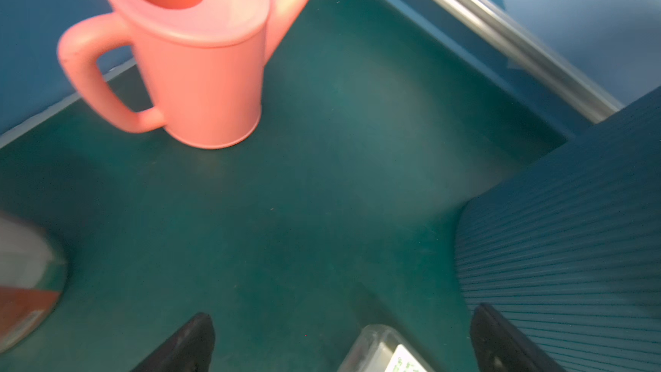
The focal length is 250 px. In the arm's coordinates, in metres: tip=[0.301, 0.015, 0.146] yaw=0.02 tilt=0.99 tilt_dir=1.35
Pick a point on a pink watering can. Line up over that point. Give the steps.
Pink watering can: pixel (197, 17)
Where the gripper would land: (278, 320)
Error right in the picture ≈ -0.081 m
Error up in the picture ≈ 0.149 m
Picture right, in the arm's axes = (cos(yaw), sin(yaw)) = (cos(0.02), sin(0.02)) = (1.000, 0.020)
Picture up, in the arm's axes = (-sin(yaw), cos(yaw)) = (-0.020, 1.000)
Move = error right * picture right + error up * picture up = -0.081 * (1.000, 0.020) + 0.149 * (-0.020, 1.000) = (-0.084, 0.147) m
Target = tip + move = (0.301, 0.015) + (-0.084, 0.147) = (0.217, 0.162) m
Distance to move = sqrt((-0.084)^2 + 0.147^2) = 0.169 m
Lined up already (within 0.02 m)? 0.169 >= 0.02, so no
